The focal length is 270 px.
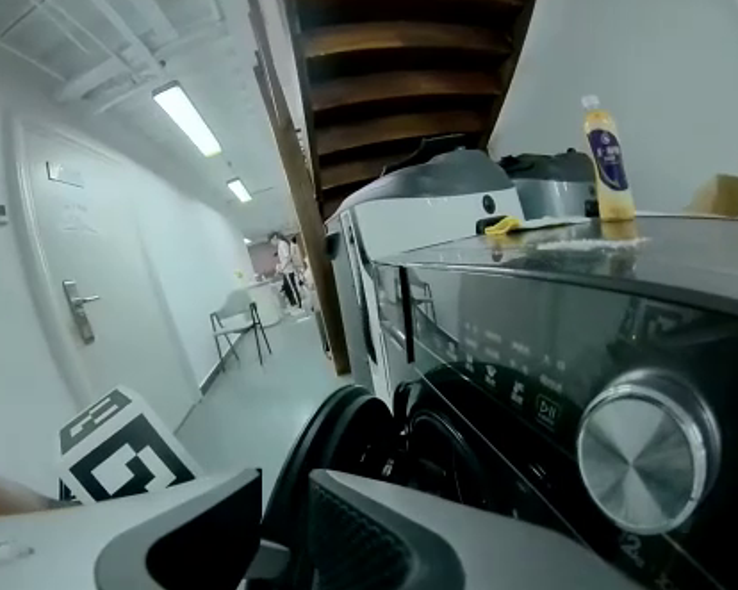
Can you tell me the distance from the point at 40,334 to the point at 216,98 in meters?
2.353

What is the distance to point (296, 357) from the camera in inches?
93.80

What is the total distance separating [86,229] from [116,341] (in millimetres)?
720

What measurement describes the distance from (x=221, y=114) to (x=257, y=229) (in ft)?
7.275

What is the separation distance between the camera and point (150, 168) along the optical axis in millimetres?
1985

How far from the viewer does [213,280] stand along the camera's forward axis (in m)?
2.978

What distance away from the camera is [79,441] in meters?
0.071

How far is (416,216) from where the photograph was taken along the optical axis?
71.3 cm

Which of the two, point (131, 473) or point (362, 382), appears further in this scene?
point (362, 382)

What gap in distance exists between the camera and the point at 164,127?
1999mm

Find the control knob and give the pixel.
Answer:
(646, 453)

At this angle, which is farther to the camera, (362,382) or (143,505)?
(362,382)

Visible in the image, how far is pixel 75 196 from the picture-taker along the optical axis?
971mm

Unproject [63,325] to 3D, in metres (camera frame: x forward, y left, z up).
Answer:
(0.714, 1.347, -0.074)

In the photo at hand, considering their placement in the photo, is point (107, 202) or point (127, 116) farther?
point (127, 116)

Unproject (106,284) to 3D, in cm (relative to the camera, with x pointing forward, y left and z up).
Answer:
(111.3, 150.8, 13.4)

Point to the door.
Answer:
(318, 446)

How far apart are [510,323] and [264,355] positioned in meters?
2.810

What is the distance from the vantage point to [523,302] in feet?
0.521
